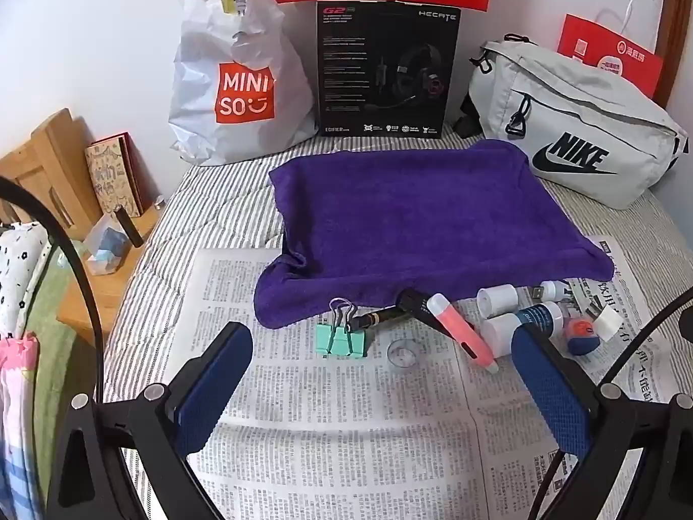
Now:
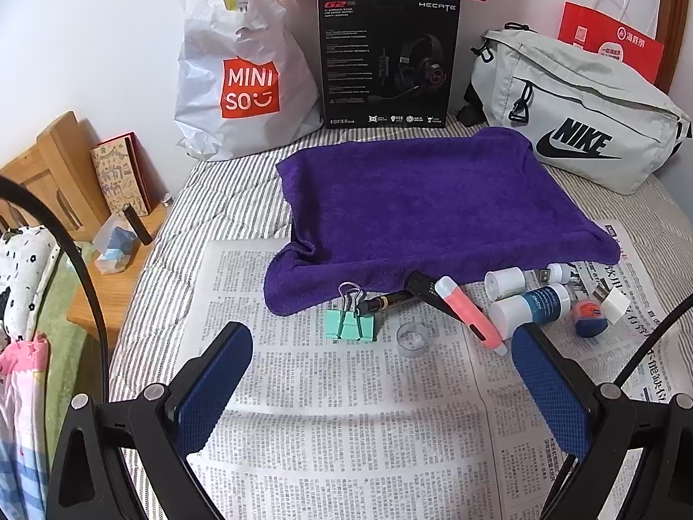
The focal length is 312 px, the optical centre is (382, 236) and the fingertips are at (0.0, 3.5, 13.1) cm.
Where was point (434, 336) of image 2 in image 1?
[425, 352]
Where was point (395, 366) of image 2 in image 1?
[385, 383]
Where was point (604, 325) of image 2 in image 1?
[597, 343]
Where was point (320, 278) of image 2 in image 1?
[311, 291]
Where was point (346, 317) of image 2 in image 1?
[336, 332]
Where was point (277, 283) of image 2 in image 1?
[267, 295]
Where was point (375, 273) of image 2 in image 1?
[367, 288]
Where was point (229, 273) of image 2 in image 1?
[219, 283]
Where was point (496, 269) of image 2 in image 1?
[489, 286]
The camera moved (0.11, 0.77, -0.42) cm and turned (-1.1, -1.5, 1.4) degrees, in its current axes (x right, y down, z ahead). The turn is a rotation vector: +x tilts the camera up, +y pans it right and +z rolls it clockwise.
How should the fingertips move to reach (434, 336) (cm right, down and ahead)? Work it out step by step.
In image 1: (425, 352)
Lens distortion: small
With the camera's turn undone = (425, 352) rotated by (1.1, 1.5, -1.4) degrees = (436, 345)
Parallax in y = 345 - 336 = 9 px, too small to triangulate
Depth by eye ≈ 26.4 cm
Right of the camera ≈ 4.6 cm
Down from the camera ≈ 8.9 cm
From the fingertips = (right, down, depth) - fingertips = (4.6, 8.9, 26.4) - (0.0, 3.5, 13.1) = (4.6, 5.4, 13.3) cm
Between the fingers? no
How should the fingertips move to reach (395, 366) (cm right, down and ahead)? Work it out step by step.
In image 1: (385, 383)
Lens distortion: too large to triangulate
Depth by eye ≈ 24.2 cm
Right of the camera ≈ 1.0 cm
Down from the camera ≈ 10.8 cm
From the fingertips = (right, down, depth) - fingertips = (1.0, 10.8, 24.2) - (0.0, 3.5, 13.1) = (1.0, 7.3, 11.1) cm
Between the fingers? no
